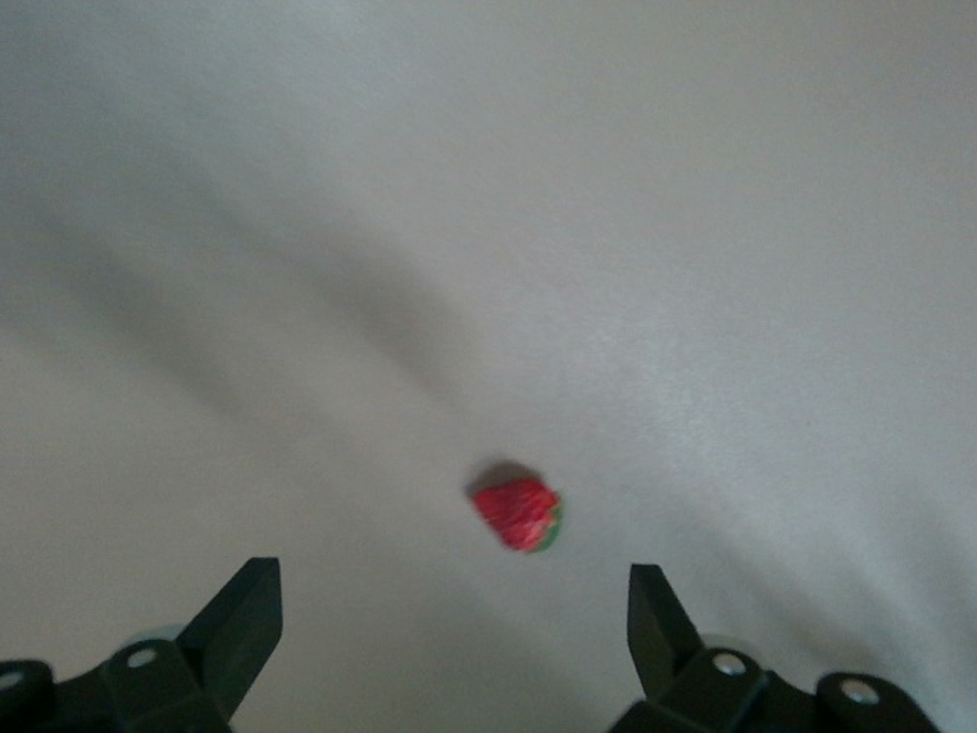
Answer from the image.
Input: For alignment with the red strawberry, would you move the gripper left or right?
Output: Right.
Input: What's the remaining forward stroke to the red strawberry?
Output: Around 9.7 cm.
